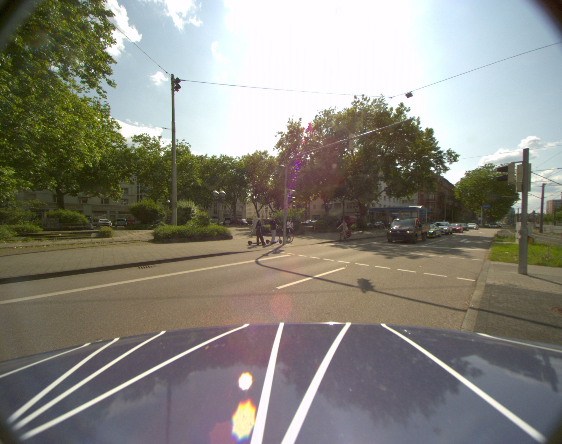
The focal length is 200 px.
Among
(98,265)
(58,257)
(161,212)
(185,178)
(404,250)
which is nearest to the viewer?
(98,265)

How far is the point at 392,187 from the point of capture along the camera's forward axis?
108ft

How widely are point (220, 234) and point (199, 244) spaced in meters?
2.27

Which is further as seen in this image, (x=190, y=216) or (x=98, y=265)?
(x=190, y=216)

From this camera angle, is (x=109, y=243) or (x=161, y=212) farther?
(x=161, y=212)

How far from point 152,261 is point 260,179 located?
4465 cm

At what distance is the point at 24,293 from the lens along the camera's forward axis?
15.8 ft

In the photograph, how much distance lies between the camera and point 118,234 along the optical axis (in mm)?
17599

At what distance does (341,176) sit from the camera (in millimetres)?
29426

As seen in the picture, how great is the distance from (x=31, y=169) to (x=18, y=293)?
11.3 m

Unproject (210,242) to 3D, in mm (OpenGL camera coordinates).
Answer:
(-4882, -1267, -13422)

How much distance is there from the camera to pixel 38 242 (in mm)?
11875

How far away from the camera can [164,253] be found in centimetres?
931

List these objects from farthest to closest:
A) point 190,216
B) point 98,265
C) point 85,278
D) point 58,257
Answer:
point 190,216
point 58,257
point 98,265
point 85,278

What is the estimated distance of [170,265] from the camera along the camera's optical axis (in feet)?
25.2

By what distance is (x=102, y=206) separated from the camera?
161 ft

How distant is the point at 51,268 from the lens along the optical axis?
6.56m

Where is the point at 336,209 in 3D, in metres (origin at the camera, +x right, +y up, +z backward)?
(16.10, 4.39, -58.50)

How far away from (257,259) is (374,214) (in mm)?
55408

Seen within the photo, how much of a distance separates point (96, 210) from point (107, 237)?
4756 centimetres

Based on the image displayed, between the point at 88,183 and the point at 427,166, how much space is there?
51.1m

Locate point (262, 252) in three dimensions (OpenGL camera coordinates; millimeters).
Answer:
(-1046, -1535, -10650)

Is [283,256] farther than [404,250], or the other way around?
[404,250]
